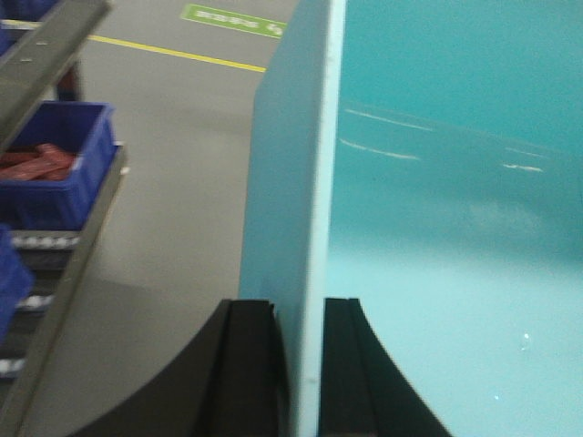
(1) Between the blue bin at column 437, row 182 and point column 285, row 269, how far is it?
A) 14.5 cm
B) 7.5 cm
Solution: A
(2) Pick the farther one: point column 150, row 411 or point column 509, row 309.
A) point column 509, row 309
B) point column 150, row 411
Solution: A
(3) At what distance from the camera does point column 278, row 226 appear?
A) 8.2 cm
B) 28.9 cm
C) 15.4 cm
D) 54.2 cm
Solution: C
(4) What's the distance from my viewpoint to the blue bin at column 437, row 182?
A) 11.3 cm
B) 24.3 cm
Solution: B
(5) Let me check the distance from point column 314, row 175 to point column 278, row 226.
A) 1.1 cm
B) 2.1 cm
C) 0.6 cm
D) 4.2 cm
Solution: D
(6) Point column 281, row 76 or point column 399, row 90, which one's closer?
A) point column 399, row 90
B) point column 281, row 76
Solution: B
